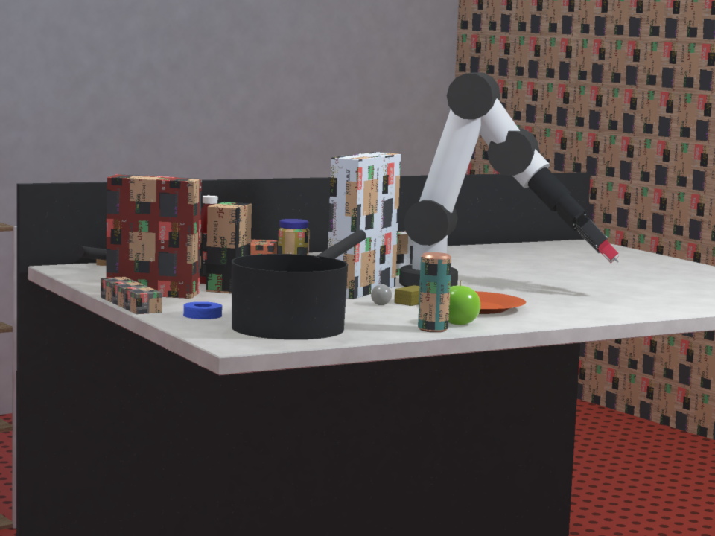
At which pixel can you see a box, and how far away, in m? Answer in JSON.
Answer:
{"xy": [131, 295], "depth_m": 2.730}

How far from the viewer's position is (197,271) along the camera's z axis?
9.593ft

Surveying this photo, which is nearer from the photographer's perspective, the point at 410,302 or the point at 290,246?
the point at 410,302

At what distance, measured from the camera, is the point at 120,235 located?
2.888 meters

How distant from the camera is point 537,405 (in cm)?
396.9

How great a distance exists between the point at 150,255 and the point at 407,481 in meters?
1.183

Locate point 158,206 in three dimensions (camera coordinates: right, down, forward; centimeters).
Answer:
(-37.4, -11.5, 286.9)

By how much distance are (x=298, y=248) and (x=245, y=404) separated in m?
0.478

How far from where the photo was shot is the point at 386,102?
6456 millimetres

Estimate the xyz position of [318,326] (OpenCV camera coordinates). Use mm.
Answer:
(-65, 98, 2558)

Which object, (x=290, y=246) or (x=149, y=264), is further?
(x=290, y=246)

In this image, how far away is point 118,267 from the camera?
114.09 inches

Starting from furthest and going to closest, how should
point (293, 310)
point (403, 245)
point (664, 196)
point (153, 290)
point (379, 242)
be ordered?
point (664, 196)
point (403, 245)
point (379, 242)
point (153, 290)
point (293, 310)

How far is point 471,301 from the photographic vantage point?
8.852 ft

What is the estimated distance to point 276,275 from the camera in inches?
99.49

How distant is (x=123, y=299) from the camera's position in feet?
9.071

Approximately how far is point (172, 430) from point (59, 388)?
29.0 centimetres

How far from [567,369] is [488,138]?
110.5cm
